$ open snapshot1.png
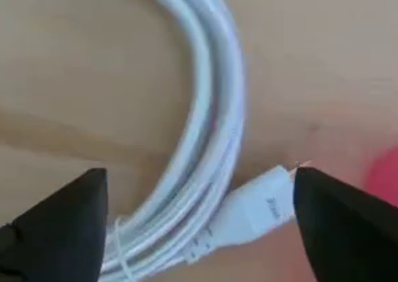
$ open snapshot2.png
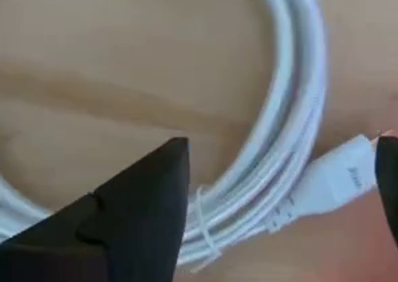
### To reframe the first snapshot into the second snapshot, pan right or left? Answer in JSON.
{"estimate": "left"}

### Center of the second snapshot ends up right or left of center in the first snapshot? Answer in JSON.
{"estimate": "left"}

